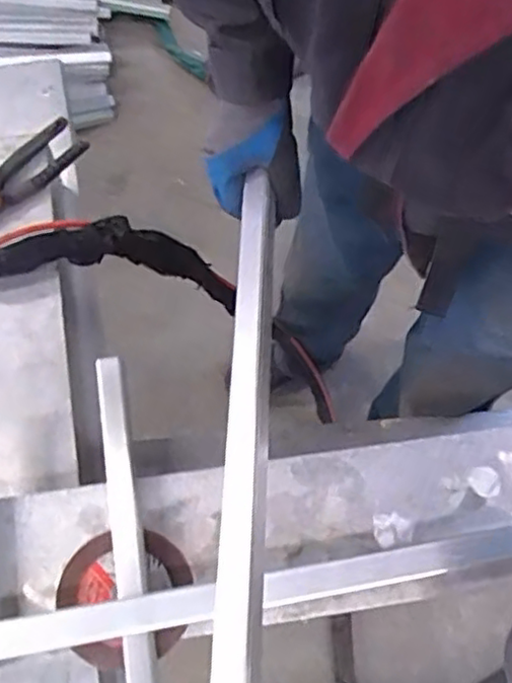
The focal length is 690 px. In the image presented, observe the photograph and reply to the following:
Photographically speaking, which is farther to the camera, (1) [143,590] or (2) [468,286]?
(2) [468,286]

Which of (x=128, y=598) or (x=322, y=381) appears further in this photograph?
(x=322, y=381)

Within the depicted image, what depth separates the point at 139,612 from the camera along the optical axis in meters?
0.570

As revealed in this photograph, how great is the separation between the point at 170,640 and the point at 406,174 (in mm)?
443

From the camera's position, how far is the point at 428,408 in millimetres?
835

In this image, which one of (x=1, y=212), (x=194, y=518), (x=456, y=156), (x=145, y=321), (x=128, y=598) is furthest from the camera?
(x=145, y=321)

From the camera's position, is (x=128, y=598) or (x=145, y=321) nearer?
(x=128, y=598)

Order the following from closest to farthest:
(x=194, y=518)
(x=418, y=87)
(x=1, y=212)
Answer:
(x=418, y=87), (x=194, y=518), (x=1, y=212)

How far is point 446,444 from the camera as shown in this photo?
674mm

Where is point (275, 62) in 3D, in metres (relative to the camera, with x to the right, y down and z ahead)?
(0.017, -0.237, 0.607)

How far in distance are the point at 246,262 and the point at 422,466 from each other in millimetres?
266

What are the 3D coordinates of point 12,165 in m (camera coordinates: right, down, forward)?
(-0.292, -0.210, 0.849)

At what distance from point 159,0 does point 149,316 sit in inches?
35.72

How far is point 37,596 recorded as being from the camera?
0.608m

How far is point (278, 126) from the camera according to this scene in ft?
2.065

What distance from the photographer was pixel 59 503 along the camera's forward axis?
2.116 ft

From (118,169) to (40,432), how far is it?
1.031 meters

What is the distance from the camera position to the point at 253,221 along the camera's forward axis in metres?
0.609

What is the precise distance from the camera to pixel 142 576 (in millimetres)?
590

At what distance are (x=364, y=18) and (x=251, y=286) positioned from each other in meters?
0.269

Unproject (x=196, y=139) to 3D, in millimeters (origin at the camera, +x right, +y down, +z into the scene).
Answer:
(-139, -471, 1653)

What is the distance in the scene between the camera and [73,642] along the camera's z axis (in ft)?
1.848

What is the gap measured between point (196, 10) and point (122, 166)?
42.43 inches
